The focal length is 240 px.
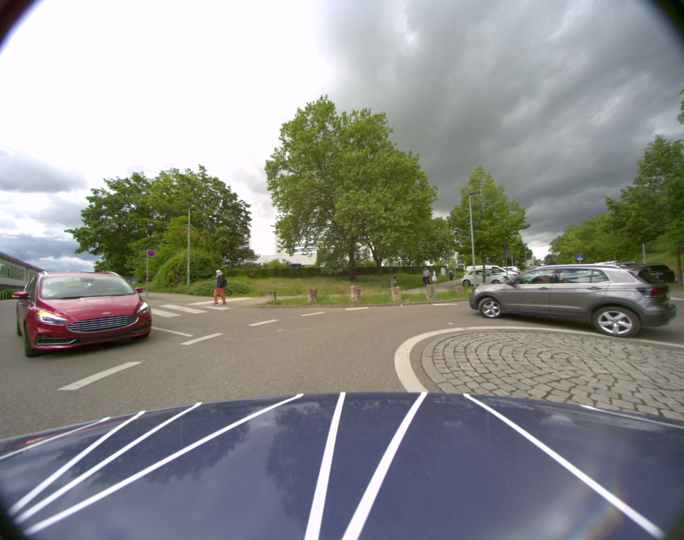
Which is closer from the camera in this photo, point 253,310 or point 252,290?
point 253,310

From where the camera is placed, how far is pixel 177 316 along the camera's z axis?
9.45 m

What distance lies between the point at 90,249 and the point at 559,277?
43.3 meters

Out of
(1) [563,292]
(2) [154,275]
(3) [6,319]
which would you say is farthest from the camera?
(2) [154,275]

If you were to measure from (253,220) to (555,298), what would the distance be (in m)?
34.9

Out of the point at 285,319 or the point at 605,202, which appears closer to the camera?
the point at 285,319

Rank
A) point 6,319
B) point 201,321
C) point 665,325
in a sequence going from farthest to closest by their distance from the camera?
point 6,319, point 201,321, point 665,325

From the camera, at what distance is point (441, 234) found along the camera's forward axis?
42.9m

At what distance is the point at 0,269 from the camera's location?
1685 inches

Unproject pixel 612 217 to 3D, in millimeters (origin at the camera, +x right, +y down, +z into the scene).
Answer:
(16899, -3478, 15078)

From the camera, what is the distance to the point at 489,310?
7308 millimetres

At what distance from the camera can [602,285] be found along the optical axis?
5298 mm

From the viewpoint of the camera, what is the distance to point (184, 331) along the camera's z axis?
7.08 m

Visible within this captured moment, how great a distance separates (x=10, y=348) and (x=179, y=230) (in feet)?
61.9

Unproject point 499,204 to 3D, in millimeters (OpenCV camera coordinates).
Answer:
(11607, -5104, 17884)

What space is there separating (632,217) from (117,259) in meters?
50.4

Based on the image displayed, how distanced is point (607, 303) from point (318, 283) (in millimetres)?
18860

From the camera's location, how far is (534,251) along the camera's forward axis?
78568 millimetres

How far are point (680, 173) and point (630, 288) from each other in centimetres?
1749

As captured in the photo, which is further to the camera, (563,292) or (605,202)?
(605,202)

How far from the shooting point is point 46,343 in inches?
169

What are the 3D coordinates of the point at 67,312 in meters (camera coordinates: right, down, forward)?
(-5.45, 0.78, 4.76)

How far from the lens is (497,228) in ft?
57.2
